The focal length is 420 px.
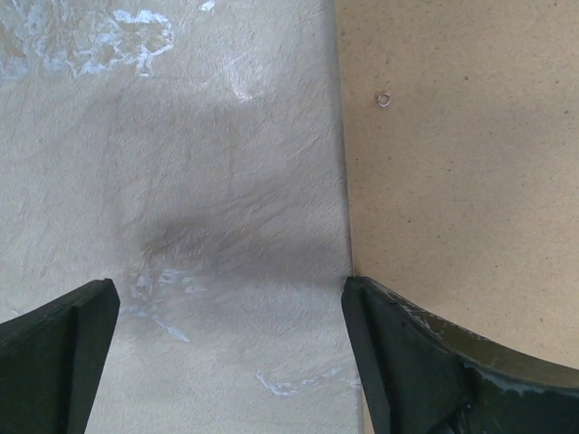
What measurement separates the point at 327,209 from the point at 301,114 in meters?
0.034

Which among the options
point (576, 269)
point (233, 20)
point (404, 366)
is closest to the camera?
point (404, 366)

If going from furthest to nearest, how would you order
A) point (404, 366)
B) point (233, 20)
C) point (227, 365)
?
point (227, 365)
point (233, 20)
point (404, 366)

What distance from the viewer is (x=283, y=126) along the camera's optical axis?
13.7 centimetres

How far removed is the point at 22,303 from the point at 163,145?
96mm

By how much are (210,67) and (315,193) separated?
0.053m

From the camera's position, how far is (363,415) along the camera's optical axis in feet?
0.587

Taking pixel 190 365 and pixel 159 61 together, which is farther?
pixel 190 365

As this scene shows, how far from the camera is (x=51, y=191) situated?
5.82 inches

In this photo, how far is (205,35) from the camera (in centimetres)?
12.7

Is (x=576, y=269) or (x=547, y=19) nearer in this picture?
(x=547, y=19)

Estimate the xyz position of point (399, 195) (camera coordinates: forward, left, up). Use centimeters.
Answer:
(14.4, -3.6, 0.7)

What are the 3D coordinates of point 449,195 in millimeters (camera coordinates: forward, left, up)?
(144, -53, 7)

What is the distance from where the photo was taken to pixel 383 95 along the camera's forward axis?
133 millimetres

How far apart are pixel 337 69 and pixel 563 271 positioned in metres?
0.105

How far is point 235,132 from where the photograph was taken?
0.138 m

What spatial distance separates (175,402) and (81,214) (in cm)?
9.3

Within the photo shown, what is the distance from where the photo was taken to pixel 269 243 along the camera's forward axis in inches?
6.00

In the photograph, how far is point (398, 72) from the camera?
0.427 ft

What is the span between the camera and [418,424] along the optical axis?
0.097 metres

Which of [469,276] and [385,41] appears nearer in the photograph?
[385,41]

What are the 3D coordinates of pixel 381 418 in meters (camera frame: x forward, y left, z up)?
(0.124, -0.027, -0.059)
